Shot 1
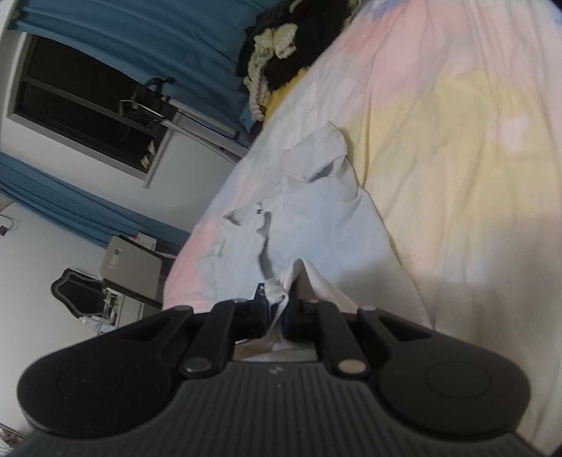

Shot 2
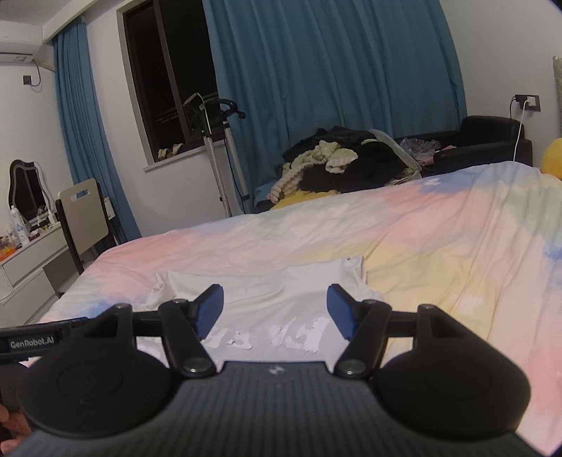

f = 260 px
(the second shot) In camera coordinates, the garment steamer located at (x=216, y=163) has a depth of 52.5 in.
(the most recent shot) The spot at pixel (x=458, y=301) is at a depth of 10.9 in.
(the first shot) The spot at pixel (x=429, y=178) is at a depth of 8.5 in.
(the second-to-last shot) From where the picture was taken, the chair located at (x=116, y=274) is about 45.8 in away.
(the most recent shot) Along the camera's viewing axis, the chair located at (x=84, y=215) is 44.1 in out.
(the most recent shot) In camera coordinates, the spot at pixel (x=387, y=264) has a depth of 15.4 in.
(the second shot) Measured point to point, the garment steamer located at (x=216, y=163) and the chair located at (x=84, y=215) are 30.4 in apart.
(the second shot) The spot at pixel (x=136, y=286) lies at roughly 20.3 in from the camera.
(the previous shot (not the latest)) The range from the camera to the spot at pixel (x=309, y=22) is 32.1 in.
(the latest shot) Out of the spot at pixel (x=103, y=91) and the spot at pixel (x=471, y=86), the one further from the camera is the spot at pixel (x=103, y=91).
